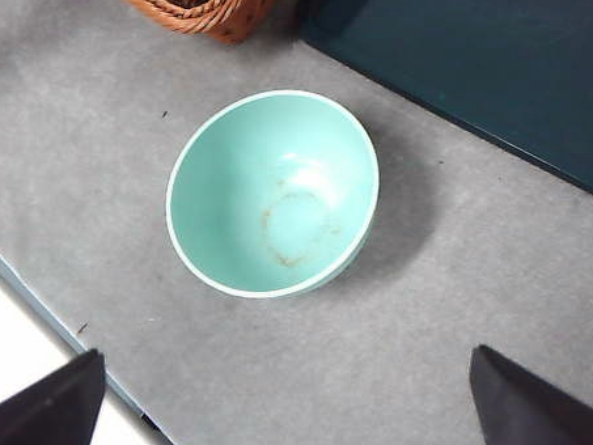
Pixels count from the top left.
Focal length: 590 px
Report the depth value at the point at <266, 272>. Use meters.
0.356
What is the distance between the camera and the point at <356, 364>? Use meters.
0.327
Could you estimate how far the point at <382, 360> is from the camera? Use meters.
0.324
depth from camera for the point at <35, 308>
Use meters.
0.400
Say the depth of the point at <358, 304>. Use meters.
0.339
distance camera the point at <265, 439>
Use meters.
0.326
Work out how far the point at <458, 384> is from the camera's viewpoint. Use meters.
0.309
How far apart, point to point, are the point at <356, 364> and the point at <458, 384>? Use meters.
0.054
